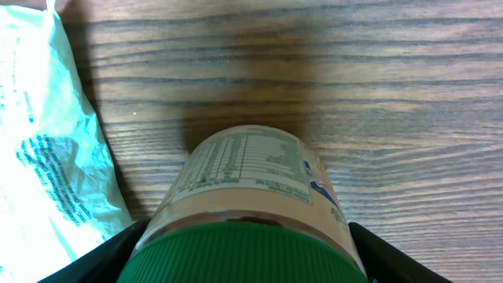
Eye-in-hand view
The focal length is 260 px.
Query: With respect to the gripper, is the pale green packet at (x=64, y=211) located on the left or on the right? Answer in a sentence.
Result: To bring the tool in line with the pale green packet at (x=64, y=211), nudge it left.
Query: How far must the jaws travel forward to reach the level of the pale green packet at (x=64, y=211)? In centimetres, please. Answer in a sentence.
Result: The fingertips would draw even with the pale green packet at (x=64, y=211) after a forward move of 0.6 cm.
